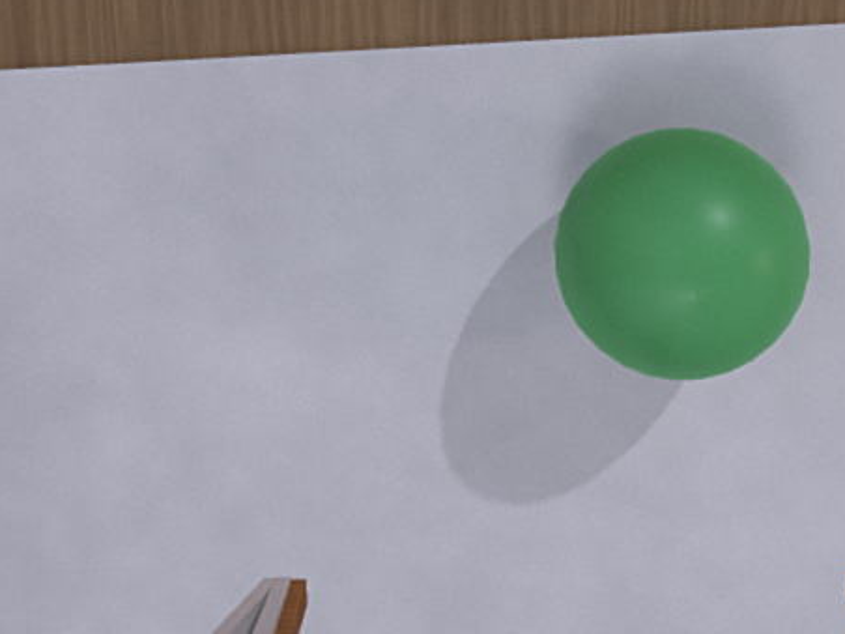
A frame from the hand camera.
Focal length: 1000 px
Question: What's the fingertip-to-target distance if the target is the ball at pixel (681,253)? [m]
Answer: 0.106 meters

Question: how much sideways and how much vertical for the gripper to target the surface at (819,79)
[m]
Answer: 0.082 meters to the right, then 0.050 meters up

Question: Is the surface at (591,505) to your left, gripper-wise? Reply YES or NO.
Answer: NO

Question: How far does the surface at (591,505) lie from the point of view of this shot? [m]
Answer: 0.320 meters

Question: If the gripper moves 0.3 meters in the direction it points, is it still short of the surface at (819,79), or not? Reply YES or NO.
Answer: NO

